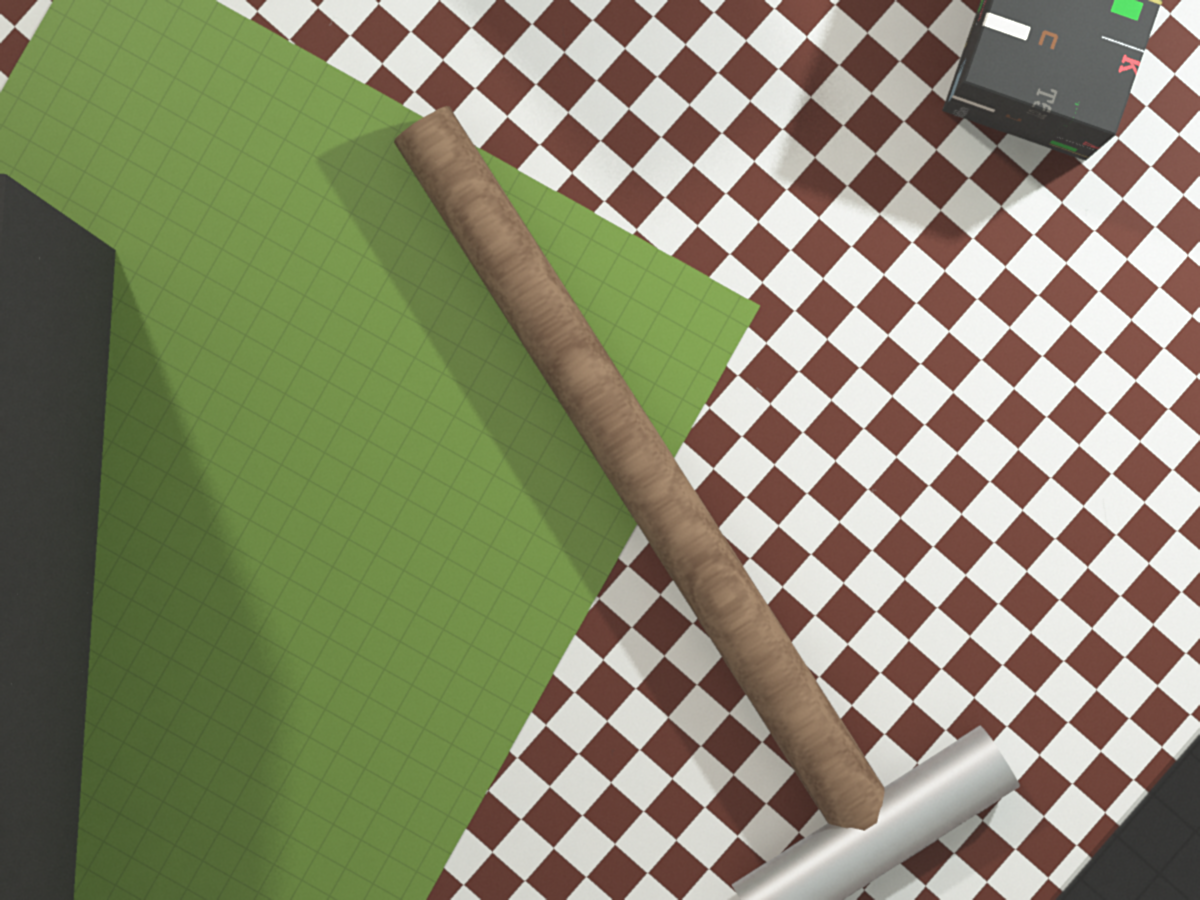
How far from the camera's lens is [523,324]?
1157 mm

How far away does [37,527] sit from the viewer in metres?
1.049

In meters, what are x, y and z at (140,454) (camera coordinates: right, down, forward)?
(-0.174, 0.002, 1.177)

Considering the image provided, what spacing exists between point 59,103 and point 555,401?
0.722 ft

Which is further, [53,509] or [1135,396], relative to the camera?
[1135,396]

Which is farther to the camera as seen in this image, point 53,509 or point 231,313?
point 231,313

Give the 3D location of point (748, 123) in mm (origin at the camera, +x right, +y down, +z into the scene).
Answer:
(56, -124, 1183)

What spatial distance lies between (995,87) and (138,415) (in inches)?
13.51

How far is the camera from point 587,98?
1183 mm

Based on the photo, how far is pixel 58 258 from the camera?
105.9 centimetres

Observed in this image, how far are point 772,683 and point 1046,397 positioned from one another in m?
0.153

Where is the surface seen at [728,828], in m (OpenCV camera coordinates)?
(0.048, 0.143, 1.172)

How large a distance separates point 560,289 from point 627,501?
83mm

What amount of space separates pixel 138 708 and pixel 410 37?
0.274 meters

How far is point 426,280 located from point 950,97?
0.209m

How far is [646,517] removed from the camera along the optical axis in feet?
3.785

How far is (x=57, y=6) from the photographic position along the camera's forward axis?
46.61 inches

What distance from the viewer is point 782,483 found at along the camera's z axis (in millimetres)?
1177

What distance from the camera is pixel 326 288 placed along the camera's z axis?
1.180 metres

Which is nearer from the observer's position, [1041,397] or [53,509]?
[53,509]

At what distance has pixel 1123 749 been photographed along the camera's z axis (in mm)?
1173
